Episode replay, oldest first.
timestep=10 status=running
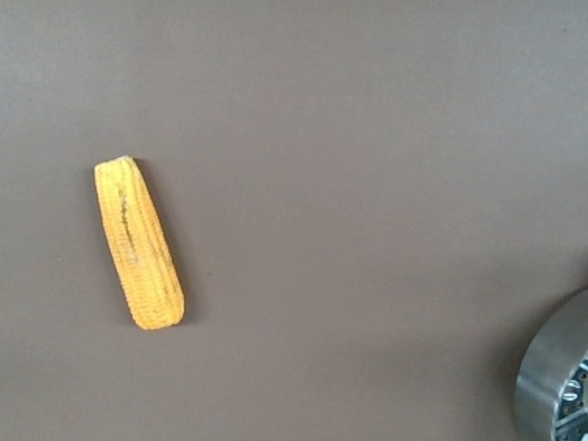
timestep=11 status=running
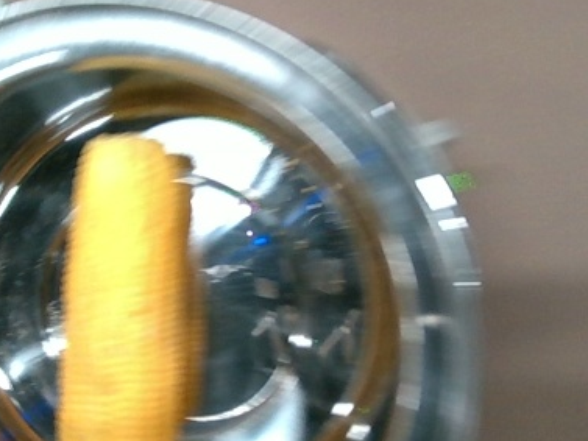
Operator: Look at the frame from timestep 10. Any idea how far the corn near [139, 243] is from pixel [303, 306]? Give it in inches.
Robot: 6.5 inches
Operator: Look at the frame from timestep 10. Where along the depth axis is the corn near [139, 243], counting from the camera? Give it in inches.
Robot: 19.9 inches
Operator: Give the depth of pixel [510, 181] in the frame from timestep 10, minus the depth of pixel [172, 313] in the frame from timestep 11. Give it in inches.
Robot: 13.8 inches
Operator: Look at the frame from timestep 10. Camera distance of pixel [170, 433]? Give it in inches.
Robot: 22.7 inches
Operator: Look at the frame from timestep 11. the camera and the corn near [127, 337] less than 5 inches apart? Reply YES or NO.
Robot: NO
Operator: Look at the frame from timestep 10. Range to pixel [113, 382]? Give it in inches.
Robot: 22.3 inches
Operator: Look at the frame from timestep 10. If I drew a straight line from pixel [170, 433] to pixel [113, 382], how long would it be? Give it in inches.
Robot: 3.0 inches
